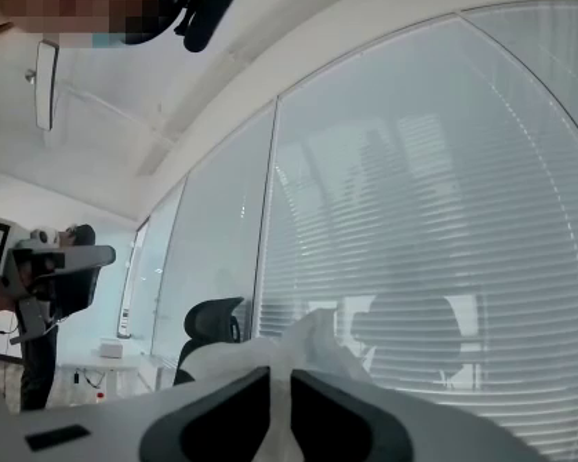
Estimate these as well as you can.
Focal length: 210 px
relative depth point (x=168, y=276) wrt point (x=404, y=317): 0.95m.
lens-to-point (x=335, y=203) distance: 0.68m.
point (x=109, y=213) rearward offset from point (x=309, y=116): 1.78m.
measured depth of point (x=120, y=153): 2.64m.
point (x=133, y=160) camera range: 2.84m.
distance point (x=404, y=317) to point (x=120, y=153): 3.85m.
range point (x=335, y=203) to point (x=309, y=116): 0.53m.
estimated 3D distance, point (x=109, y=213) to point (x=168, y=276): 2.47m.
